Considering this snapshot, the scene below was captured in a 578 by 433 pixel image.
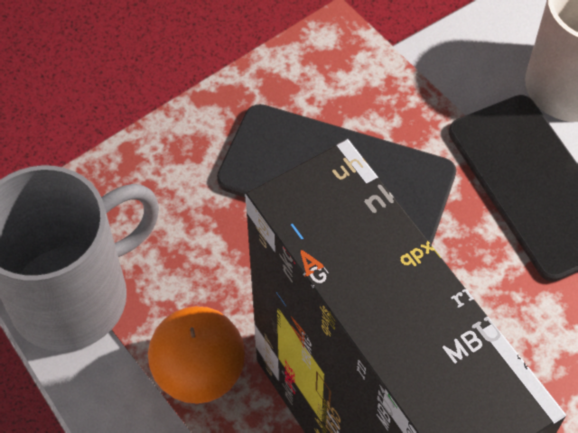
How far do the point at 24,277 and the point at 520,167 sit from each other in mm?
360

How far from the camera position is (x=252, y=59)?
2.910ft

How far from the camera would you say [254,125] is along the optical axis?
0.846 metres

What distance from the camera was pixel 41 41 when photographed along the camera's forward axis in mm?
1684

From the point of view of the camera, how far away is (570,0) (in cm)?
84.2

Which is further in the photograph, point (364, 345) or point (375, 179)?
point (375, 179)

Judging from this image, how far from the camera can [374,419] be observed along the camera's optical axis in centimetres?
56.9

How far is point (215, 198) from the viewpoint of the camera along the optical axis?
0.824 m

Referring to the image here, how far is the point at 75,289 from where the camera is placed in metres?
0.700

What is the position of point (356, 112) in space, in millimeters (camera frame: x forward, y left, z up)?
(862, -50, 78)

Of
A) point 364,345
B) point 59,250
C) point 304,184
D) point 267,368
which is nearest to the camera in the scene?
point 364,345

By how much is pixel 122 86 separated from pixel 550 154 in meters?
0.926

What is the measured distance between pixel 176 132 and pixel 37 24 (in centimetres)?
92.1

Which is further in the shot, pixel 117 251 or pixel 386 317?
pixel 117 251

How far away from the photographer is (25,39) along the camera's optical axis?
5.534 feet

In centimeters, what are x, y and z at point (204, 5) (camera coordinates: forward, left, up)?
(171.8, 12.5, 31.2)

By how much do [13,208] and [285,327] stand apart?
0.209 meters

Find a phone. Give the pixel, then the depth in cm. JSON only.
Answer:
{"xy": [526, 179], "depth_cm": 82.2}
